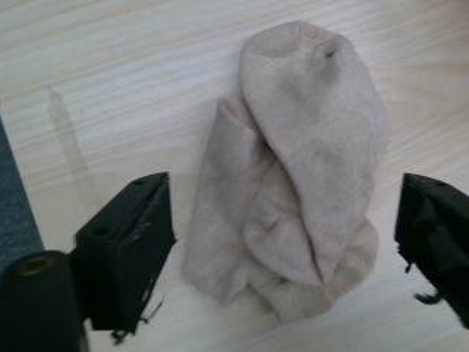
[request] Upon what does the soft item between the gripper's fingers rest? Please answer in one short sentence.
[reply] The beige fabric item rests on a pale wooden surface.
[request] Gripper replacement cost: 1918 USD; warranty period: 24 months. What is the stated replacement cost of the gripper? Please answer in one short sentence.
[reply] The stated replacement cost of the gripper is 1918 USD.
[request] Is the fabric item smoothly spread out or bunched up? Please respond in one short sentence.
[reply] The fabric item is bunched up, with overlapping layers.
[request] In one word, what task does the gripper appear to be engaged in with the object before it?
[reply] Folding
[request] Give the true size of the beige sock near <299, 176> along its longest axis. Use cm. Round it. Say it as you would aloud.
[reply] sixteen centimetres
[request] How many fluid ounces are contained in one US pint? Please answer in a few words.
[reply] 16 US fluid ounces
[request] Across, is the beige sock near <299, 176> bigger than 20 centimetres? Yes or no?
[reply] no
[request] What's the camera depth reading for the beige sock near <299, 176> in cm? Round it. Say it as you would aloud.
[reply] seventeen centimetres
